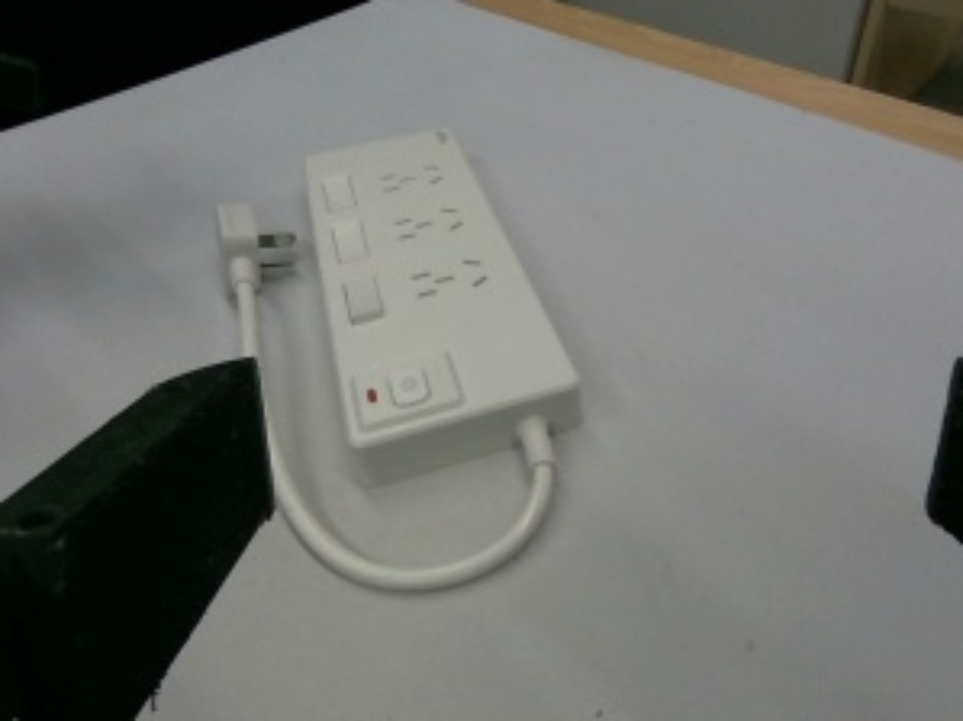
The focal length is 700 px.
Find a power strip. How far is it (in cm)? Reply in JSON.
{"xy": [452, 358], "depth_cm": 26.6}
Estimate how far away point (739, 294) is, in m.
0.320
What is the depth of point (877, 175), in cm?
38.3
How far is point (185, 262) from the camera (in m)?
0.362
